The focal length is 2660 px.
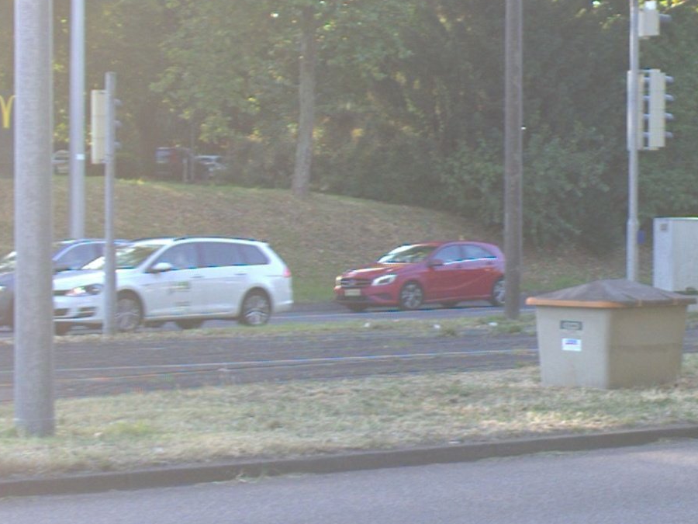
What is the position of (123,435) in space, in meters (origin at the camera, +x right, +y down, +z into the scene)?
(-1.39, 1.07, 16.48)

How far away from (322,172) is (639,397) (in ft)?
146

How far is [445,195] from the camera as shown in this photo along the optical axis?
68.5m

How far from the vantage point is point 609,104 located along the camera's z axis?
230 feet

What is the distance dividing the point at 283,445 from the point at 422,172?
173 ft

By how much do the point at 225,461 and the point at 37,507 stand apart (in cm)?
172

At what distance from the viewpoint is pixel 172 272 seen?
132 ft

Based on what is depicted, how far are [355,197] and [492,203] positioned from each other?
4.35 m

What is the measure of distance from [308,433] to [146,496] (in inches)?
91.1

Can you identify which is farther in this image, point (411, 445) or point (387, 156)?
point (387, 156)

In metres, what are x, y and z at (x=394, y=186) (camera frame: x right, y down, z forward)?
(1.18, -1.95, 68.94)

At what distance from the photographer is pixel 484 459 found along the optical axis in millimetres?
16882

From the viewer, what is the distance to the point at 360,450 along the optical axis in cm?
1632

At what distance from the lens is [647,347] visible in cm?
2274

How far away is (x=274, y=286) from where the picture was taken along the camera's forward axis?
41629 mm

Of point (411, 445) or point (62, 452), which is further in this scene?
point (411, 445)

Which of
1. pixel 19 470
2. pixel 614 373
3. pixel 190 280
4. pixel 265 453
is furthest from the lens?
pixel 190 280

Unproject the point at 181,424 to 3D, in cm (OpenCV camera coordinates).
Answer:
(-109, 104, 1724)

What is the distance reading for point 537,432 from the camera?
17.6 m

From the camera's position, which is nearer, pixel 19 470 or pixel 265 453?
pixel 19 470

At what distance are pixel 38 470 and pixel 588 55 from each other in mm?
55683

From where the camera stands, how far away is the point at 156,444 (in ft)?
52.0

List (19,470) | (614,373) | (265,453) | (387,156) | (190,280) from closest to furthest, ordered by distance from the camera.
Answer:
(19,470)
(265,453)
(614,373)
(190,280)
(387,156)
